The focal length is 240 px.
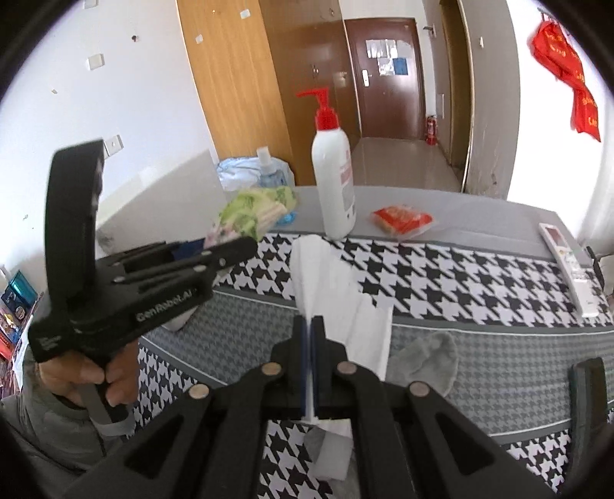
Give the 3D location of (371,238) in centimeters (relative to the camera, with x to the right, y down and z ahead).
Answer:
(8.7, -3.0, 31.1)

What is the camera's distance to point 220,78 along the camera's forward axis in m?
1.048

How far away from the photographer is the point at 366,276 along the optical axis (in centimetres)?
26.4

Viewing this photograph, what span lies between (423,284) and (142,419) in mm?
350

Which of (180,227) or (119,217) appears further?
(180,227)

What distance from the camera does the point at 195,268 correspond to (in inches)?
4.76

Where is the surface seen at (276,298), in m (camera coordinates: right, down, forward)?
(-0.036, 0.042, 0.266)

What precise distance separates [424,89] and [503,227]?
347.0 cm

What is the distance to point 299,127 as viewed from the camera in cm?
134.7

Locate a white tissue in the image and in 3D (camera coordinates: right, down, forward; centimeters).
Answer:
(326, 284), at (1.2, 1.5, 15.0)

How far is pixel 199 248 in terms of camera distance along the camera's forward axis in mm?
178

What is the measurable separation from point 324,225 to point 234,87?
1331 millimetres

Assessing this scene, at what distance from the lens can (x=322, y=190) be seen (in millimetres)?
280

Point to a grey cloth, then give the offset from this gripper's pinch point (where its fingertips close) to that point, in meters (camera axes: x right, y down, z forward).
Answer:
[426,361], offset (0.099, 0.047, 0.036)

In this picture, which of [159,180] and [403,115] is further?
[403,115]

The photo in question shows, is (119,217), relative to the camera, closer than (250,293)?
Yes

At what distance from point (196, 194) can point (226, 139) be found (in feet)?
4.629

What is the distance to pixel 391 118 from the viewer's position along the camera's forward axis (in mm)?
2889

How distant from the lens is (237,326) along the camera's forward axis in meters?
0.244
